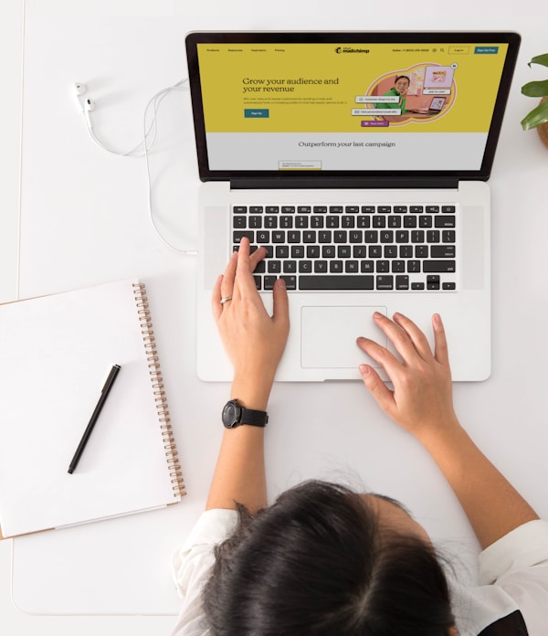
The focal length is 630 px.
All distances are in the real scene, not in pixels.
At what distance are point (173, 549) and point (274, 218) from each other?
469 mm

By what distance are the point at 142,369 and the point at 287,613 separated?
1.35ft

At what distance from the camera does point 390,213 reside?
2.84ft

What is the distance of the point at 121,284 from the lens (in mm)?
875

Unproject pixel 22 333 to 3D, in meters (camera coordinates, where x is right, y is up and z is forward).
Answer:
(-0.35, -0.02, 0.87)

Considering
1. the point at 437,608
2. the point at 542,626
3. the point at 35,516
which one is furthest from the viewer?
the point at 35,516

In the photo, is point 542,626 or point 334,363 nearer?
point 542,626

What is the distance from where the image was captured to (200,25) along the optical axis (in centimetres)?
91

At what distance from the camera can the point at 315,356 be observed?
86 centimetres

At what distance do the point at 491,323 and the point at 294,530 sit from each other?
0.43 m

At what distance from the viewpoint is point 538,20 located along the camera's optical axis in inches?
35.4

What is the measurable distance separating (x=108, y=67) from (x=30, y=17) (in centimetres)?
13

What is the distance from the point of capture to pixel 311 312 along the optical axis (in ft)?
2.82

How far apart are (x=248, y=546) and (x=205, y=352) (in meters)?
0.31

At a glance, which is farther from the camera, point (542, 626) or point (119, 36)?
point (119, 36)

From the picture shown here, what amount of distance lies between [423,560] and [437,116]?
0.52 m

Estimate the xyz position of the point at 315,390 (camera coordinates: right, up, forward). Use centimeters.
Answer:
(6, -10, 86)

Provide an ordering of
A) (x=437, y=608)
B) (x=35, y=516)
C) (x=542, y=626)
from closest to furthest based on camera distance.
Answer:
(x=437, y=608) → (x=542, y=626) → (x=35, y=516)

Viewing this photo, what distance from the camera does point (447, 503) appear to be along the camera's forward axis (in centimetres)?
84

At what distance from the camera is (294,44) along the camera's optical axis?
0.69 meters

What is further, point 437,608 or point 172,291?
point 172,291

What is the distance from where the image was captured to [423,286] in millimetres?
858

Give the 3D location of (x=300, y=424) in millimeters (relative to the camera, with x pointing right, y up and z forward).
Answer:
(36, -146, 860)
